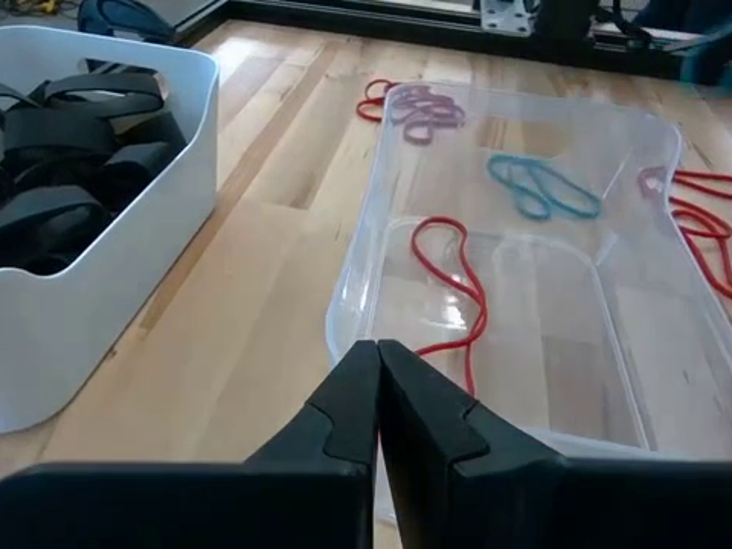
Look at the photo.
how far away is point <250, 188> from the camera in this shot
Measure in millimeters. 312 mm
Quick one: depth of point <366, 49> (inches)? 20.1 in
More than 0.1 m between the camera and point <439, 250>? yes
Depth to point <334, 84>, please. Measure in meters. 0.441 m
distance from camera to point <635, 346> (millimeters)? 244 mm
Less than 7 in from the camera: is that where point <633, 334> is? no
